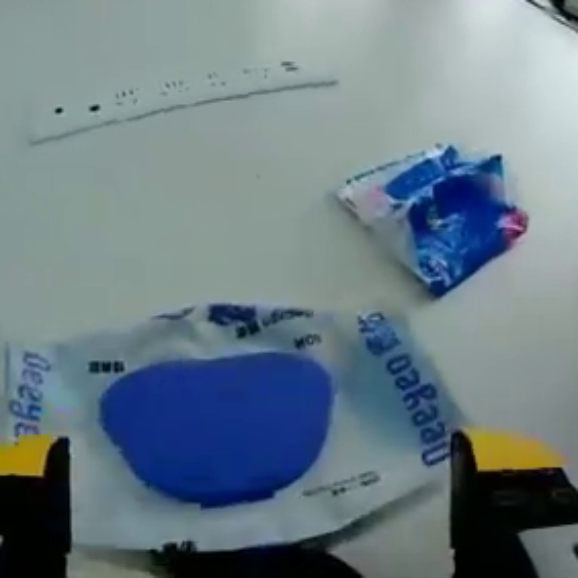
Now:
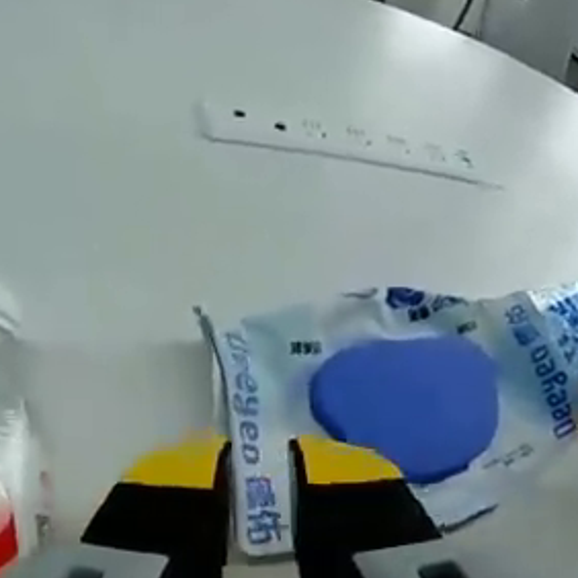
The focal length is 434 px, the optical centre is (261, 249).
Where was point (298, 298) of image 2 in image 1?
[116, 245]
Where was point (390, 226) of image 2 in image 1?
[205, 156]
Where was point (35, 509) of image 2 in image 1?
out of view
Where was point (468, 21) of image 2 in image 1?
out of view
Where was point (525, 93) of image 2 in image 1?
out of view
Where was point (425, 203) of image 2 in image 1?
[245, 123]
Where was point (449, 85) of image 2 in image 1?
[289, 1]
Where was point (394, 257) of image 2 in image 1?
[208, 182]
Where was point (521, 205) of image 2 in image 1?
[365, 91]
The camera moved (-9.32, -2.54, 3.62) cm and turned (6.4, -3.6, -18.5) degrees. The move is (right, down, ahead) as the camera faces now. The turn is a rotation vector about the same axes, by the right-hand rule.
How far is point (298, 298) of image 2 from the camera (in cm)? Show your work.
Same point in image 1: (116, 245)
Lens distortion: small
With the camera's turn undone = (116, 245) rotated by (-6.4, 3.6, 18.5) degrees = (146, 252)
Parallax in x = 146 - 298 = -152 px
Pixels from centre = 146 - 261 = -115 px
Depth = (focal length * move right - pixels from centre * move ahead) / parallax = (434 * (-9.32) - (-115) * 3.62) / (-152) = (-4044.88 - (-416.3)) / (-152) = -3628.58 / (-152) = 23.9 cm
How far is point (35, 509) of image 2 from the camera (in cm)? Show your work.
Same point in image 1: out of view, so can't triangulate
Depth by eye: about 9.6 cm
